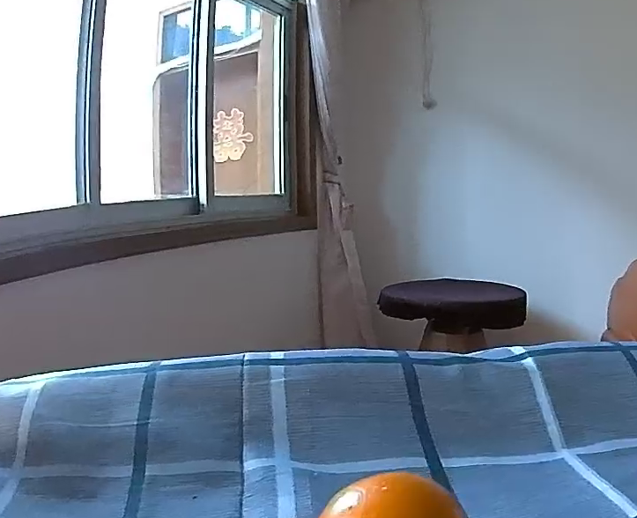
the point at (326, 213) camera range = 2543 mm
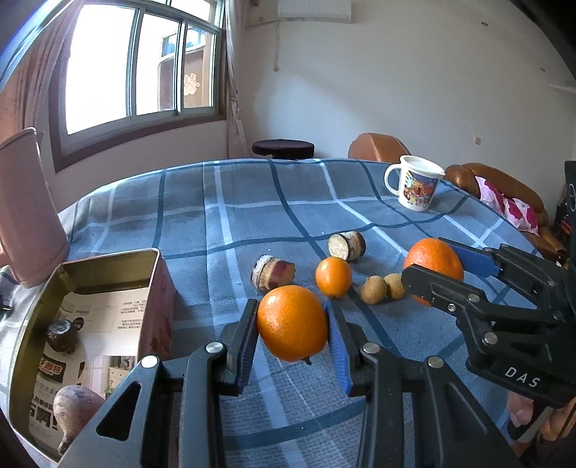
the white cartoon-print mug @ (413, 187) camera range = 379 mm
